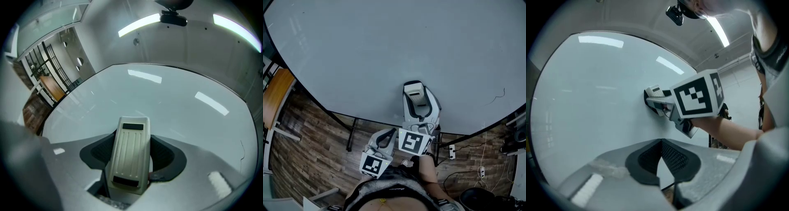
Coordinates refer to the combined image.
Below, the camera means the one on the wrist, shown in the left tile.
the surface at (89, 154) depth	40 mm
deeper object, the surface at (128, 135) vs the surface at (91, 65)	the surface at (91, 65)
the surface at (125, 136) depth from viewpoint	80 mm
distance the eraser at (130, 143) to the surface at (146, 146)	22 mm
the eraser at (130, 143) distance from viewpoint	74 mm
